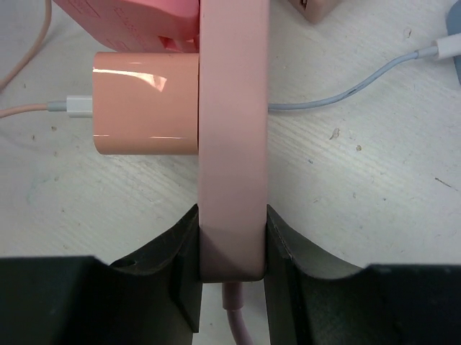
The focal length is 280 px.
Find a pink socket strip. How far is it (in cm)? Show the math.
Position in the image: (234, 26)
Edges: (199, 140), (266, 141)
Size in pixels = √((266 - 199)² + (141 - 140)²) = 67 px
Actual size ≈ 2.6 cm
Depth = focal length × actual size / size in pixels = 280 × 2.6 / 67 = 10.9 cm
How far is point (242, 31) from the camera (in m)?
0.109
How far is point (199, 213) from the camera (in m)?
0.116
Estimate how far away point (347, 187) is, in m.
0.157
